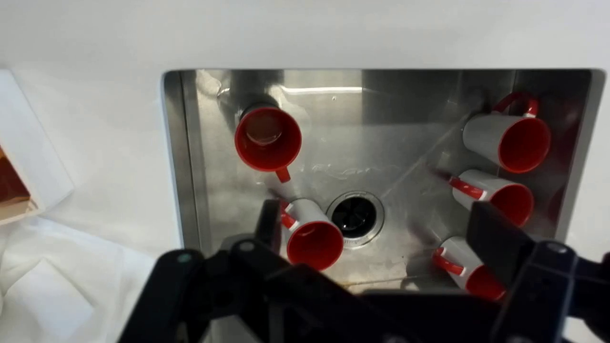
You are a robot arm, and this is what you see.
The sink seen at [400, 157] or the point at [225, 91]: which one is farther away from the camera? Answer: sink seen at [400, 157]
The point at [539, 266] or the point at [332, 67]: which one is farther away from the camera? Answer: point at [332, 67]
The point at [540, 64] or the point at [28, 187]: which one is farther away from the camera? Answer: point at [540, 64]
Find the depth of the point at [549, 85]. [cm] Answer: 45.2
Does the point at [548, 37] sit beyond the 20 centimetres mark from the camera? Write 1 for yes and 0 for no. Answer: 1
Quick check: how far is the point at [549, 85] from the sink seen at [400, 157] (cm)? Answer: 21.5
